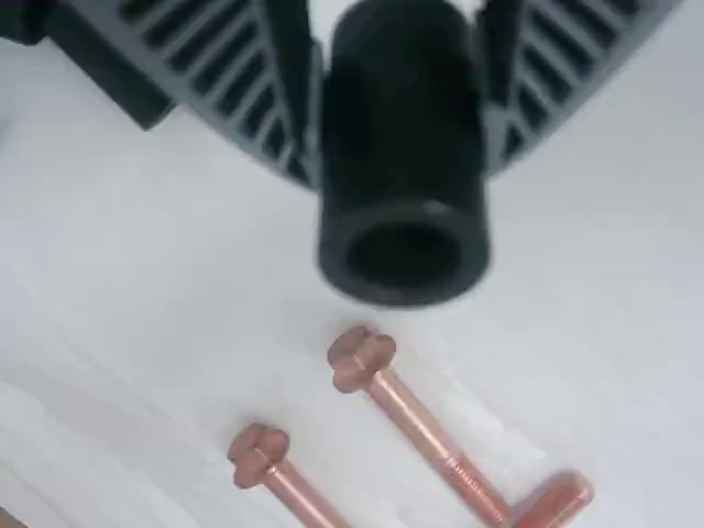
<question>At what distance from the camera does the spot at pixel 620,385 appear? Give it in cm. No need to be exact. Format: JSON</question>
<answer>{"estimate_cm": 23}</answer>
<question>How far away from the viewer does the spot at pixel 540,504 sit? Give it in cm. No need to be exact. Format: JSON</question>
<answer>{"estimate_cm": 21}</answer>
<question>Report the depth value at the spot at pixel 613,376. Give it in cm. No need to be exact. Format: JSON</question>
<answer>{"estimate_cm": 23}</answer>
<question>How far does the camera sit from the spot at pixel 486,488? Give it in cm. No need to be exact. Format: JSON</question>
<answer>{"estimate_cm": 22}</answer>
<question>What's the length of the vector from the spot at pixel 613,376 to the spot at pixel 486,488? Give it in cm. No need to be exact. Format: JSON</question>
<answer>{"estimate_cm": 8}</answer>
